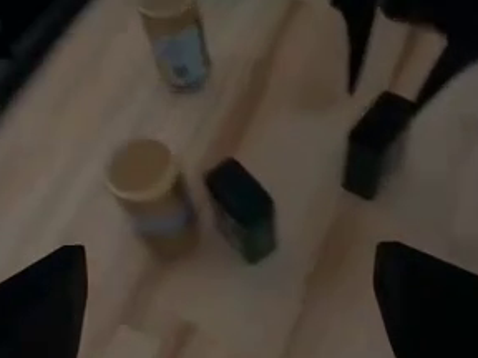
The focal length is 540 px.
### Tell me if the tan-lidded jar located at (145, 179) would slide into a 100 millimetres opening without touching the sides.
Yes.

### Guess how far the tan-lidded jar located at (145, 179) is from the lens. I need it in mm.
403 millimetres.

